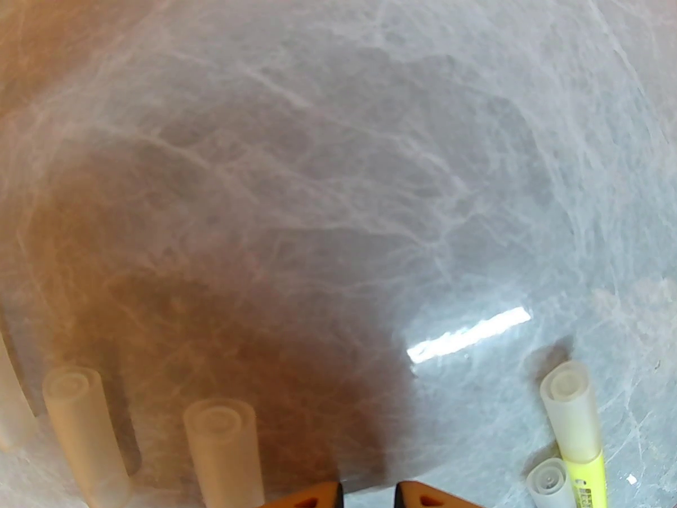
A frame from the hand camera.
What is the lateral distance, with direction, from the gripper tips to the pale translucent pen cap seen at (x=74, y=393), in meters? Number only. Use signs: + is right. -0.056
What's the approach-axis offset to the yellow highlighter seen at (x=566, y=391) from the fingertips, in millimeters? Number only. 5
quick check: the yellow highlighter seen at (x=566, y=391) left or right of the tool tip right
